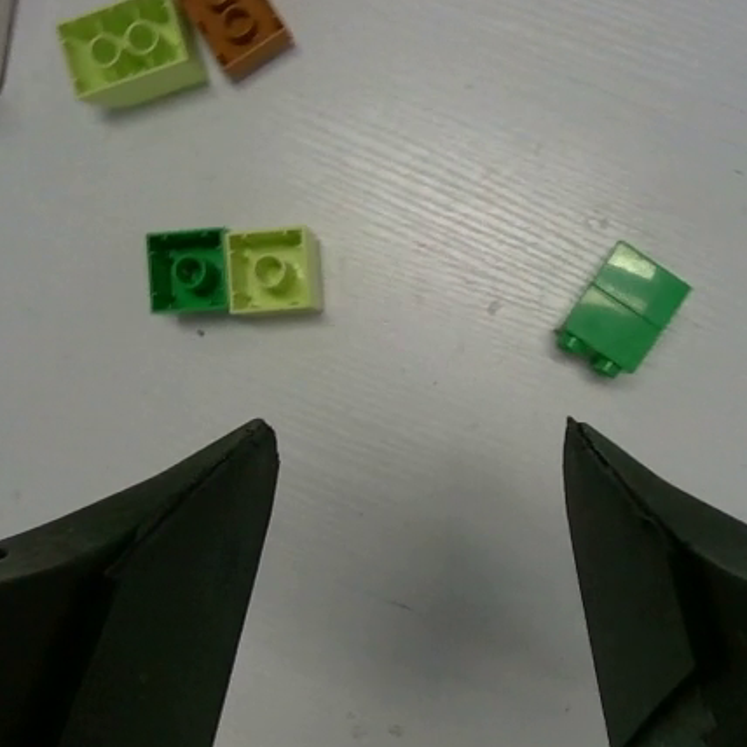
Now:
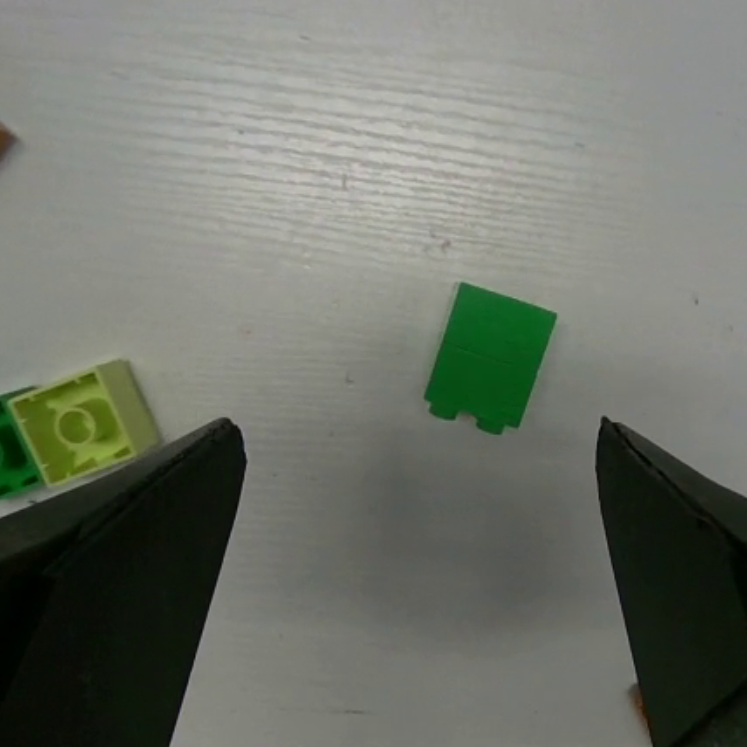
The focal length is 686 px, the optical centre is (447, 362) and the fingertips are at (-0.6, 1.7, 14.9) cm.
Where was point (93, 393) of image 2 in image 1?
[289, 250]
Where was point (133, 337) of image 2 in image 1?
[329, 221]
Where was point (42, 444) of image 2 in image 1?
[238, 275]
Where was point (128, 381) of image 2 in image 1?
[315, 253]
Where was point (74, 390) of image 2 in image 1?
[276, 241]
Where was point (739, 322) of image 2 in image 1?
out of view
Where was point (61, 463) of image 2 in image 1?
[246, 296]
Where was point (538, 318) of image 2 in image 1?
[675, 286]
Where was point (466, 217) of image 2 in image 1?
[628, 203]
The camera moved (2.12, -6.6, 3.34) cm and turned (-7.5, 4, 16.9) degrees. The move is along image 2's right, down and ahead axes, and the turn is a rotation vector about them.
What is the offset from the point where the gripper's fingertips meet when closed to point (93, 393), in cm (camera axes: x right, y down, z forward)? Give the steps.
In image 1: (289, 250)
Lens distortion: small
Without the rotation = (289, 250) rotated by (7.5, -4, -16.9) degrees = (193, 214)
Shift in y = 214 - 393 = -179 px
Pixels from centre = 214 - 362 = -148 px
Depth = (focal length * move down - pixels from centre * move ahead) / shift = (686 * (-6.6) - (-148) * 3.34) / (-179) = (-4527.6 - (-494.32)) / (-179) = -4033.28 / (-179) = 22.5 cm
Right of the camera = (x - centre x) * depth / focal length = (93 - 447) * 22.5 / 686 = -11.6 cm
Down from the camera = (y - centre y) * depth / focal length = (393 - 362) * 22.5 / 686 = 1.0 cm
From the fingertips = (right, down, depth) - fingertips = (-11.6, 1.0, 22.5) - (-0.6, 1.7, 14.9) = (-11.0, -0.7, 7.6) cm
Would closing now pinch that exact spot? no
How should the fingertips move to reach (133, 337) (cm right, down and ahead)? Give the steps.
In image 1: (329, 221)
Lens distortion: small
Without the rotation = (329, 221) rotated by (7.5, -4, -16.9) degrees = (223, 173)
Shift in y = 173 - 337 = -164 px
Pixels from centre = 173 - 362 = -189 px
Depth = (focal length * move down - pixels from centre * move ahead) / shift = (686 * (-6.6) - (-189) * 3.34) / (-164) = (-4527.6 - (-631.26)) / (-164) = -3896.34 / (-164) = 23.8 cm
Right of the camera = (x - centre x) * depth / focal length = (133 - 447) * 23.8 / 686 = -10.9 cm
Down from the camera = (y - centre y) * depth / focal length = (337 - 362) * 23.8 / 686 = -0.9 cm
From the fingertips = (right, down, depth) - fingertips = (-10.9, -0.9, 23.8) - (-0.6, 1.7, 14.9) = (-10.3, -2.6, 8.9) cm
Would closing now pinch that exact spot? no
